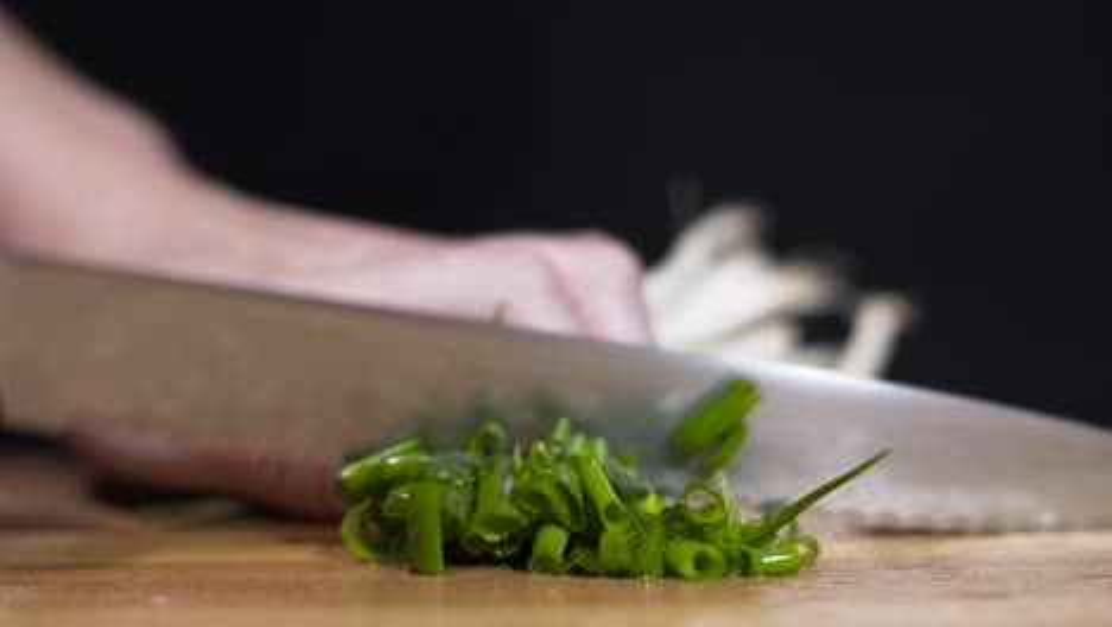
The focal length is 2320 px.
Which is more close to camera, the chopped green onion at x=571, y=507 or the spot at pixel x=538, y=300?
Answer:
The chopped green onion at x=571, y=507
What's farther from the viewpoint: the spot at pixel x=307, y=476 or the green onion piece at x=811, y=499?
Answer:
The spot at pixel x=307, y=476
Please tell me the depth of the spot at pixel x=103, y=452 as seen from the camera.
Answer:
52.6 centimeters
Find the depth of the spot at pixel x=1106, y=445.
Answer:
42.2 centimeters
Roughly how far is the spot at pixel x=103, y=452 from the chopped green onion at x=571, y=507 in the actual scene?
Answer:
17.8 centimeters
